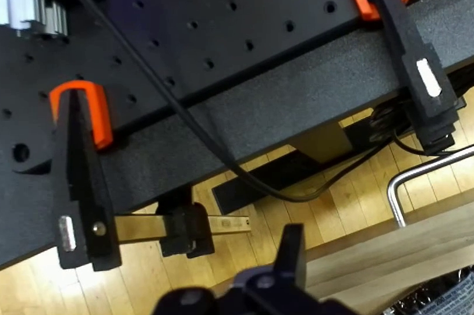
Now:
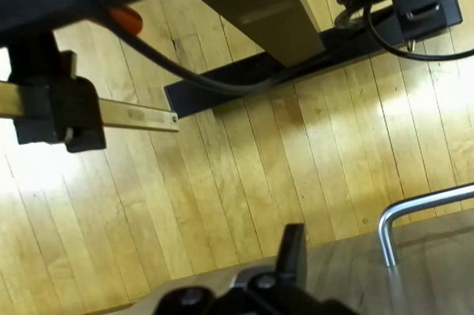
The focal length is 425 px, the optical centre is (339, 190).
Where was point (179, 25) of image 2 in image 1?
hidden
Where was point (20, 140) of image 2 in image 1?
[164, 254]
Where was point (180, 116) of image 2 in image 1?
[226, 213]
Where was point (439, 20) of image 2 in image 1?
[449, 140]
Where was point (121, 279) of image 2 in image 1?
out of view
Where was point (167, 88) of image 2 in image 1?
[214, 190]
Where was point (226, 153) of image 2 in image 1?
[268, 242]
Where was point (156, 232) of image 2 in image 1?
out of view
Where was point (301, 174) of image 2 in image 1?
hidden
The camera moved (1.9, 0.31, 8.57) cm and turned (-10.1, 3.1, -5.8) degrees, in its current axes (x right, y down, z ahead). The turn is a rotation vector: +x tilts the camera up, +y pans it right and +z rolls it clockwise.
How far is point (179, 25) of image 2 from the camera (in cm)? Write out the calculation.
Match in image 1: hidden, so can't triangulate
Depth ≈ 92.8 cm
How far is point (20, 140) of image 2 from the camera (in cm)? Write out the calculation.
Match in image 1: (164, 254)
Lens distortion: small
With the camera's turn undone = (164, 254) rotated by (10.1, -3.1, 5.8) degrees = (136, 160)
Parallax in x = 136 − 20 = 116 px
Pixels from centre = 136 − 339 = -203 px
Depth = (focal length × move right − pixels from centre × move ahead) / parallax = (425 × 1.9 − (-203) × 8.57) / 116 = (807.5 − (-1739.71)) / 116 = 2547.21 / 116 = 22.0 cm
